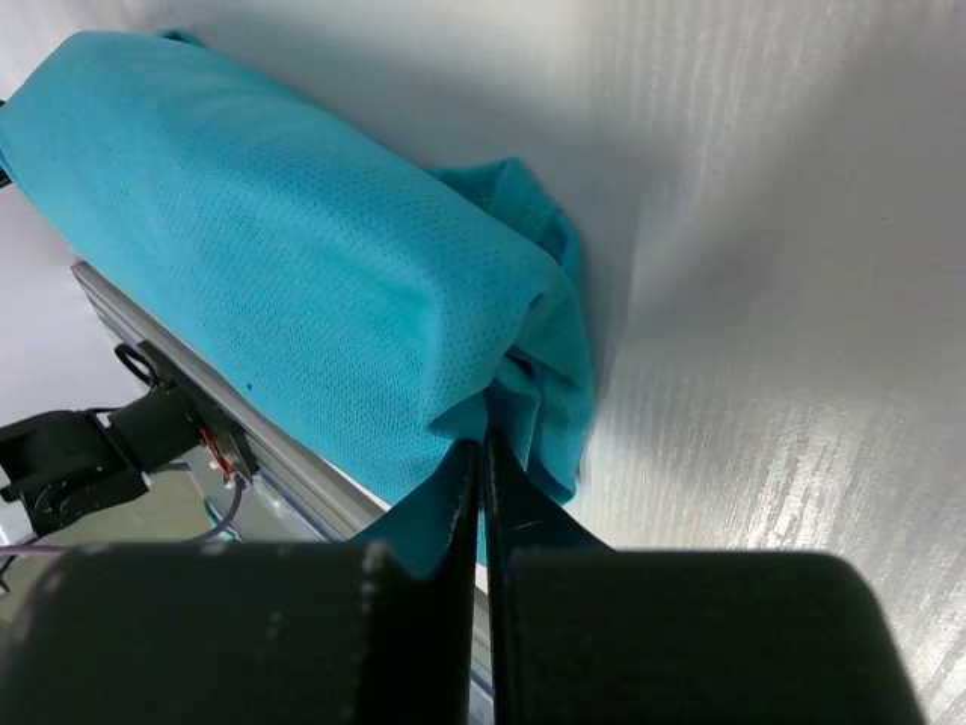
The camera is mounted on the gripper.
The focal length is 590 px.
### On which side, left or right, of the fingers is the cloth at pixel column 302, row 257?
left

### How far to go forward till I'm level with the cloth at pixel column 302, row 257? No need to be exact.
3 cm

